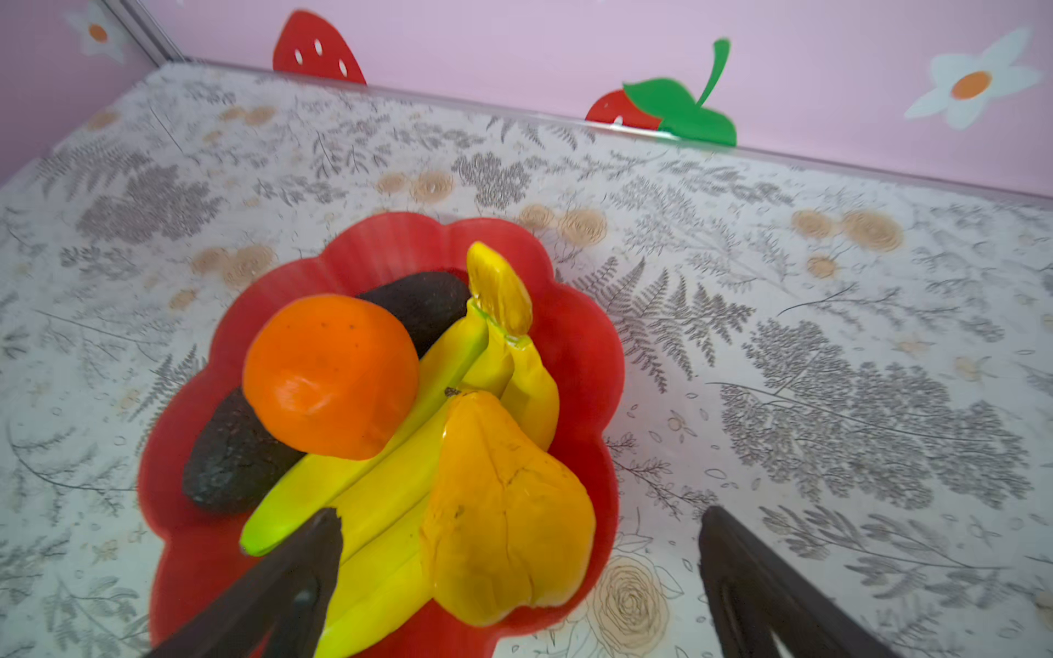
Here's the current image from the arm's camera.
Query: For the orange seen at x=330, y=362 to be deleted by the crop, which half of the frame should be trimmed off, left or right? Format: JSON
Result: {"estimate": "left"}
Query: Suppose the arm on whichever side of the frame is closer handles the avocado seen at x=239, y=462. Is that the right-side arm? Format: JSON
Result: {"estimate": "no"}
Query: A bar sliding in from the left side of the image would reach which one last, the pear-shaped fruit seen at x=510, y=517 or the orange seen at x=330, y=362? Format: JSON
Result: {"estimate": "the pear-shaped fruit"}
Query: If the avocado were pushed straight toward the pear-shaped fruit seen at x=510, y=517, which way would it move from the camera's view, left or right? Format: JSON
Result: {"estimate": "right"}
